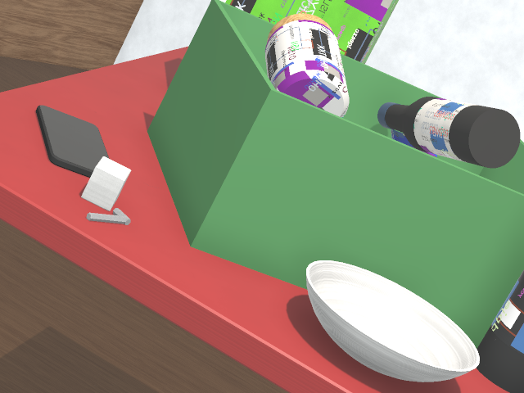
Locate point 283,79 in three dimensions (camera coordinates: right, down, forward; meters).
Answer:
(0.021, -0.115, 1.415)

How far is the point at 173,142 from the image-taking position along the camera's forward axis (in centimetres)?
152.6

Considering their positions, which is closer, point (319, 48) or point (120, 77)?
point (319, 48)

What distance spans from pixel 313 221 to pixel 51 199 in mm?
252

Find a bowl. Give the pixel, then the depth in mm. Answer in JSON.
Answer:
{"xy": [387, 324], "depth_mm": 1394}

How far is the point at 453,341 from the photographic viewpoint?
4.507 ft

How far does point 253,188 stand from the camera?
1.353 metres

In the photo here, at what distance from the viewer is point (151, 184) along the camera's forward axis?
147.4cm

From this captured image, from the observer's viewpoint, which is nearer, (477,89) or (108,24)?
(477,89)

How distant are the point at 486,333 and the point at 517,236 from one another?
10.2 centimetres

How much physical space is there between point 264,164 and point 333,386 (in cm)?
23.1

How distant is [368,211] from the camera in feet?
4.557

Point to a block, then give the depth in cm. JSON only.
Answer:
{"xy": [106, 183], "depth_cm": 133.9}

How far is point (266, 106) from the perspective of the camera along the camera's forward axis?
132.2 centimetres

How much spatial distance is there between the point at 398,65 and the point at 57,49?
1184 millimetres

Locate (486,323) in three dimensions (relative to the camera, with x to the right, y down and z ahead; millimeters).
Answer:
(228, 129, 1470)

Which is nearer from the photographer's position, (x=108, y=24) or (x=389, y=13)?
(x=389, y=13)

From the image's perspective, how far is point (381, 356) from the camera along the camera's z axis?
1.254 m

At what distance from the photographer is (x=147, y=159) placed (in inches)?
60.71
